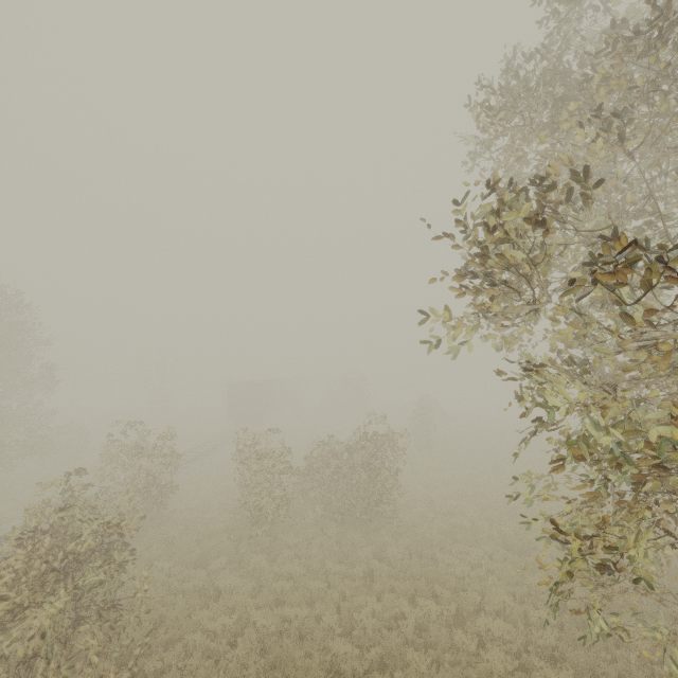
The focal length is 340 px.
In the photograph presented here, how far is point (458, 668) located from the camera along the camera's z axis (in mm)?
7383

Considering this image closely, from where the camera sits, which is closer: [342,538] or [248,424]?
[342,538]

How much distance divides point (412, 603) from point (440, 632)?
1.88 m

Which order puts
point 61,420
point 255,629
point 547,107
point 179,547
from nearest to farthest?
1. point 547,107
2. point 255,629
3. point 179,547
4. point 61,420

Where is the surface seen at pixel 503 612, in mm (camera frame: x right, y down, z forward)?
(4480, 7447, 9219)

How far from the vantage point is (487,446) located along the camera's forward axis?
27.4 metres

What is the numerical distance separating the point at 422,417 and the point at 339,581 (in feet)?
59.3

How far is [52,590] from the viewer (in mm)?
6711

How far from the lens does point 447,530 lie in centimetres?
1398

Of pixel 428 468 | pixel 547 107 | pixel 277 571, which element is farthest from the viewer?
pixel 428 468

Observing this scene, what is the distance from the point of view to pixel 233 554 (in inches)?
483

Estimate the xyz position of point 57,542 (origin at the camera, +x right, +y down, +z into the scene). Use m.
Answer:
(-7.06, 5.12, 8.51)

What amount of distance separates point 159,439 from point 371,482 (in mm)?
9184

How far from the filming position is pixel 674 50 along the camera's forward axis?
11.5 feet

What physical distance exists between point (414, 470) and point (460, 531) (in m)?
8.29

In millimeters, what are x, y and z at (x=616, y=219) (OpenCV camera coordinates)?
(2847, -1225, 3484)

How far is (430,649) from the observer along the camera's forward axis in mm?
7953

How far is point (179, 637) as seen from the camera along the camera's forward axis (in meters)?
8.38

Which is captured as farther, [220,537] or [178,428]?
[178,428]

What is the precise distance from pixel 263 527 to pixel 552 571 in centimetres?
1010

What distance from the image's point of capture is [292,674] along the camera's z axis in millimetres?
7012

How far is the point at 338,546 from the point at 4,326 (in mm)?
19854

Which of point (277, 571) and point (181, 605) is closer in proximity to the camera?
point (181, 605)
